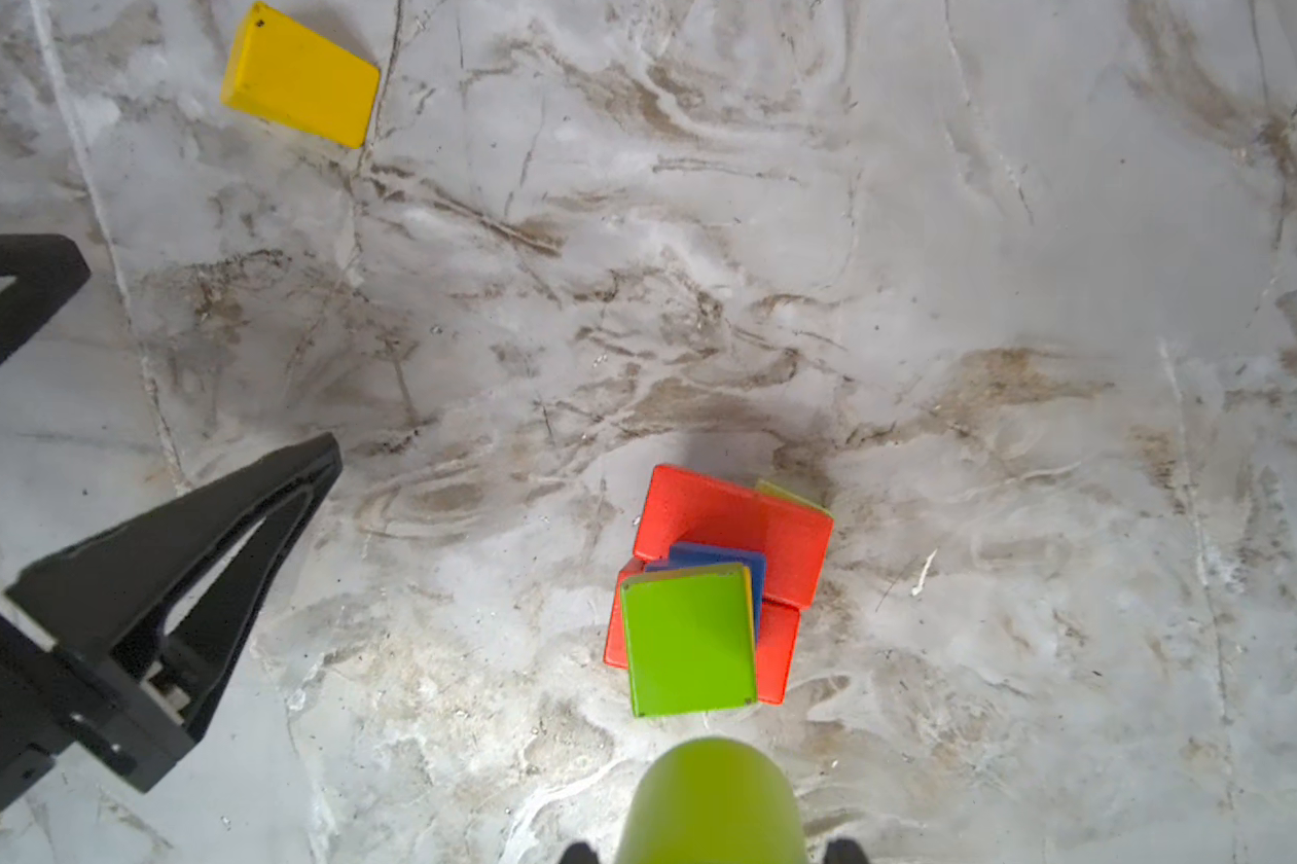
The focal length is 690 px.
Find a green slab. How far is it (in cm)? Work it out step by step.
Location: (689, 614)
Edges: (682, 570), (697, 710)
Span in pixels = √((697 − 682)² + (710 − 570)²) = 141 px
Real span ≈ 3.4 cm
Depth = focal length × real span / span in pixels = 690 × 3.4 / 141 = 16.6 cm
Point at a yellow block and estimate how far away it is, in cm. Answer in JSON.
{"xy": [298, 83], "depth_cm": 24.7}
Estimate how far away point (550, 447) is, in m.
0.27
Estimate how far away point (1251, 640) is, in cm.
25.9
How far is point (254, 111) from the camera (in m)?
0.26
